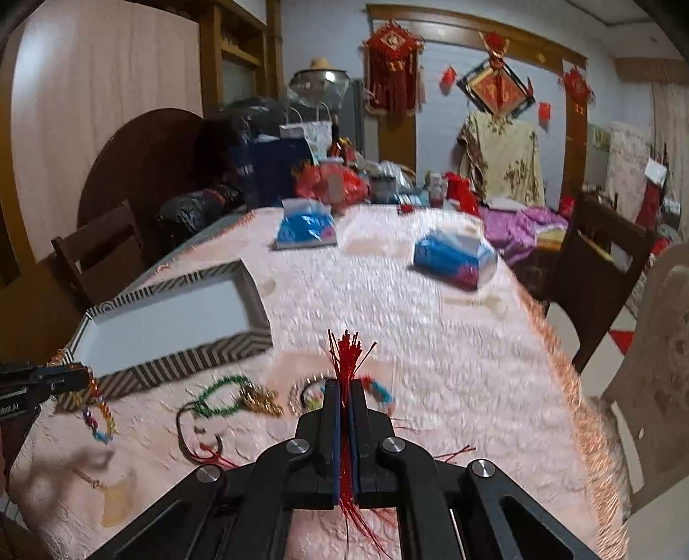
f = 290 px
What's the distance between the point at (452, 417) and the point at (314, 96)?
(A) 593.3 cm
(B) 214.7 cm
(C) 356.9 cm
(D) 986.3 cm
B

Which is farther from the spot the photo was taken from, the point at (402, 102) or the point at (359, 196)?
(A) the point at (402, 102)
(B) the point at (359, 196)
A

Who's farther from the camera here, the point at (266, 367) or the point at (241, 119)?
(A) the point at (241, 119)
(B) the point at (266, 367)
A

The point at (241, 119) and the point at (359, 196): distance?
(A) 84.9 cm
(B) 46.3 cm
A

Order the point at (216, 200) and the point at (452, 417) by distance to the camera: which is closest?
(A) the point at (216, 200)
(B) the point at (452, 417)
B

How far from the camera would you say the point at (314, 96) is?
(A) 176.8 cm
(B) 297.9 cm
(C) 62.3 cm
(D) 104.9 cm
A

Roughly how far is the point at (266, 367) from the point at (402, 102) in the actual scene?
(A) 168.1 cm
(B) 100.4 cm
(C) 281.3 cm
C

